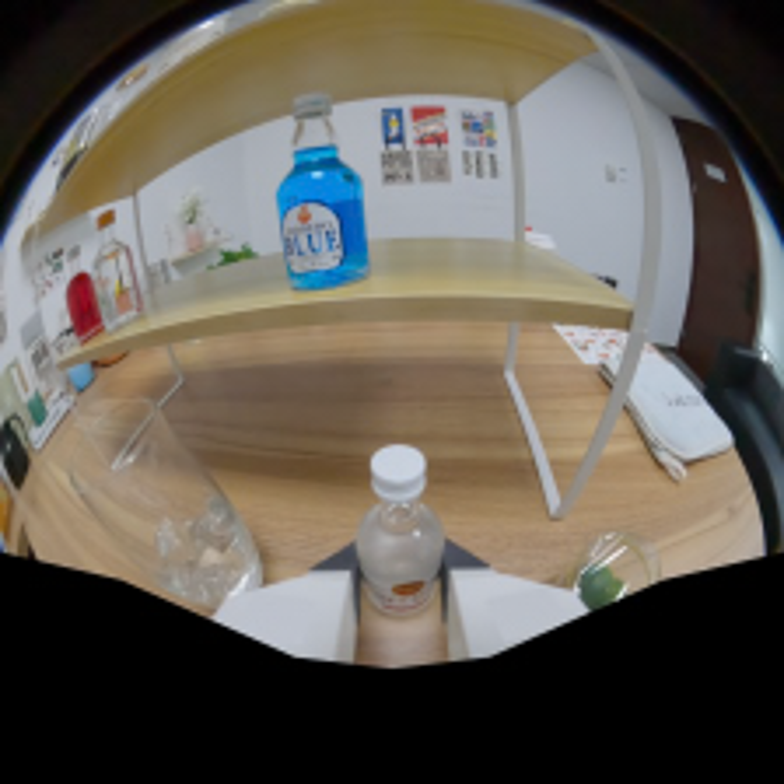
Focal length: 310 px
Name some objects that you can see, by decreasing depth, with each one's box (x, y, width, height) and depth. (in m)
1. potted flower: [178, 189, 28, 63], 0.967 m
2. blue liquid bottle: [276, 94, 95, 196], 0.111 m
3. glass with green lime: [564, 532, 98, 77], 0.107 m

